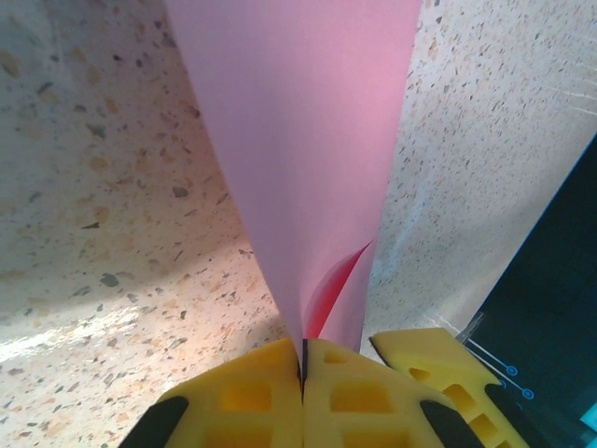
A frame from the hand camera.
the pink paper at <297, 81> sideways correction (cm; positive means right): -0.2
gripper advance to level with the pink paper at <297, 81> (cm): 2.9
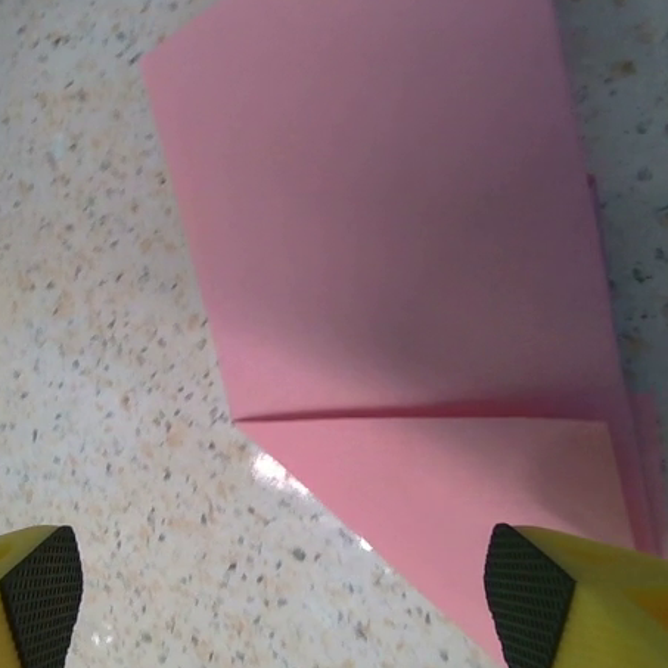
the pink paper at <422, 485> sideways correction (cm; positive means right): +3.2
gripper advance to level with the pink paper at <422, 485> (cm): 3.6
